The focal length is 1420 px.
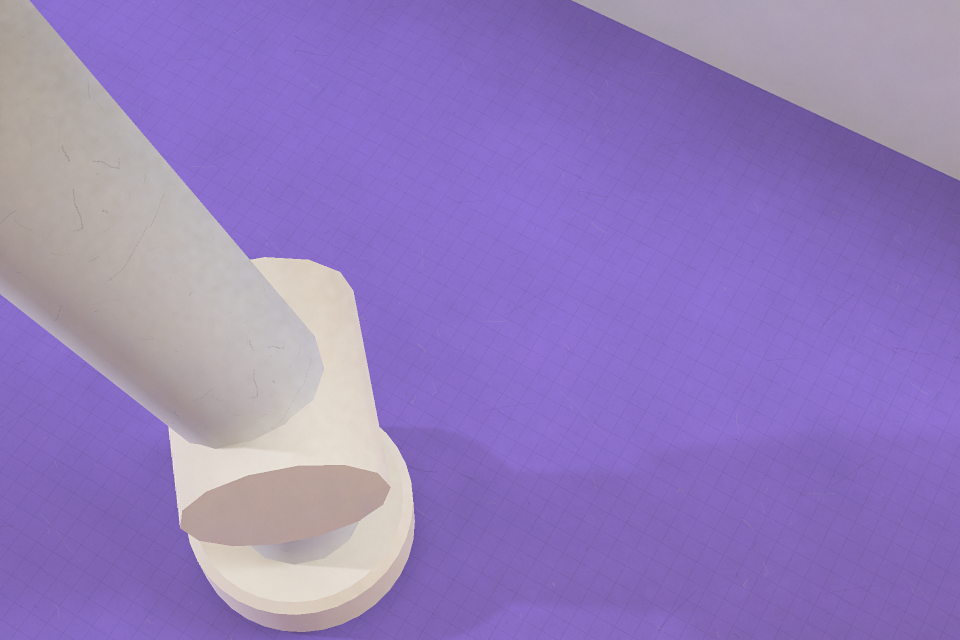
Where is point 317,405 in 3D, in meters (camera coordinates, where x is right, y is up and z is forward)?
(-0.054, -0.028, 0.472)

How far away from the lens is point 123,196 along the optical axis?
1.139ft

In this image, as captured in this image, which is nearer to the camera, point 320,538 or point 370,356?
point 320,538

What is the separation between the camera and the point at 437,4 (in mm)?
758

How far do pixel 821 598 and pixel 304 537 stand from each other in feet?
0.770

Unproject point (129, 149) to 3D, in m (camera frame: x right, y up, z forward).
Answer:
(-0.086, 0.042, 0.349)

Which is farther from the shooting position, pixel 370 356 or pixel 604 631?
pixel 370 356

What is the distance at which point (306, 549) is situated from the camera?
568mm

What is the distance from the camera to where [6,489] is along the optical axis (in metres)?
0.631

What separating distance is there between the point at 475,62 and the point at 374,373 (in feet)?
0.605

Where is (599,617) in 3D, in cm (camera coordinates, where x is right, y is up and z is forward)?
(5.1, -12.7, 60.8)

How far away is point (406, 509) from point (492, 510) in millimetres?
51

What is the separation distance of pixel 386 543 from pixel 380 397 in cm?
8.9

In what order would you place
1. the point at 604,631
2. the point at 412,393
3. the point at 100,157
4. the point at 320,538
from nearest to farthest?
the point at 100,157 < the point at 320,538 < the point at 604,631 < the point at 412,393

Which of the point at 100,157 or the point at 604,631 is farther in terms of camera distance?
the point at 604,631

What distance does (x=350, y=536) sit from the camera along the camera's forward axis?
23.04 inches

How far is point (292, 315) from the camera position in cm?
46.2

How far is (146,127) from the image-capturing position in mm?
720

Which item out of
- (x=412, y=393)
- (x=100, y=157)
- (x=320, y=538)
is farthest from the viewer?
(x=412, y=393)

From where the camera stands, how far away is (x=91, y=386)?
654 mm

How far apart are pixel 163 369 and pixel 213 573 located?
0.199m

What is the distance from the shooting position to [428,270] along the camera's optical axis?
2.244 feet

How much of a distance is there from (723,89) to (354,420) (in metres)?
0.342
